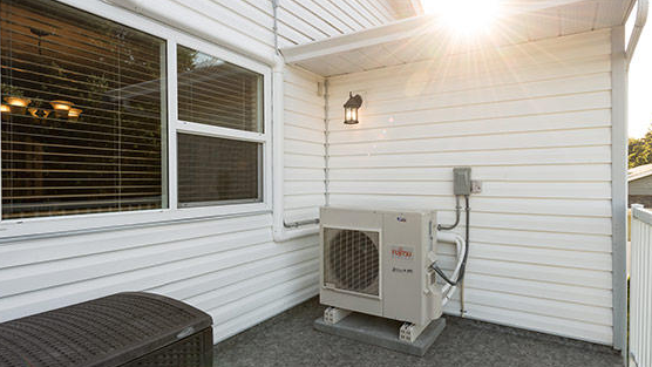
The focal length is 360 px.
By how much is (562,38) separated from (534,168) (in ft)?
3.29

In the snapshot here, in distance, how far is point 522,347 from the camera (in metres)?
2.63

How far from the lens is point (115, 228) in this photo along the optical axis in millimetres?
2118

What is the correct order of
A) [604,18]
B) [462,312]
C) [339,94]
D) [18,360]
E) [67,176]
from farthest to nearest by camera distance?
1. [339,94]
2. [462,312]
3. [604,18]
4. [67,176]
5. [18,360]

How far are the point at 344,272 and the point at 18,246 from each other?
6.67 feet

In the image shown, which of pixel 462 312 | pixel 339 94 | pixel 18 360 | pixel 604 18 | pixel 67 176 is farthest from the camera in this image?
pixel 339 94

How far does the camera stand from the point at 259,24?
3.09m

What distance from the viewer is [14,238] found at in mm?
1753

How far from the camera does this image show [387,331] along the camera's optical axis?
2.78 metres

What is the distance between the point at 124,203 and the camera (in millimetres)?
2196

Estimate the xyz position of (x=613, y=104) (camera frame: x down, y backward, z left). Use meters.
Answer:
(-0.56, -2.46, -2.06)

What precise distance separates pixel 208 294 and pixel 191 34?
73.2 inches

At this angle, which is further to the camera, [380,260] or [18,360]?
[380,260]

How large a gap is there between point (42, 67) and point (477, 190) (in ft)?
9.89

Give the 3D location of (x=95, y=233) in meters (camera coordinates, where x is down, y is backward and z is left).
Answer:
(0.28, -2.05, 1.28)

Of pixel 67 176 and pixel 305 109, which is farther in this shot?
pixel 305 109

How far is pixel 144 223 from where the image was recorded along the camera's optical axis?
7.40 feet

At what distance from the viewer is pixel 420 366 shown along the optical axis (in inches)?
94.2

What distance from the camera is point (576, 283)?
2.63 meters

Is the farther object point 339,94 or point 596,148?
point 339,94

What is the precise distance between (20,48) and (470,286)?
11.1ft

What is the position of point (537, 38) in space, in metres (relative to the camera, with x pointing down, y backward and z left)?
(-1.12, -2.68, -1.63)

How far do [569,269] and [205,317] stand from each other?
2.65 m
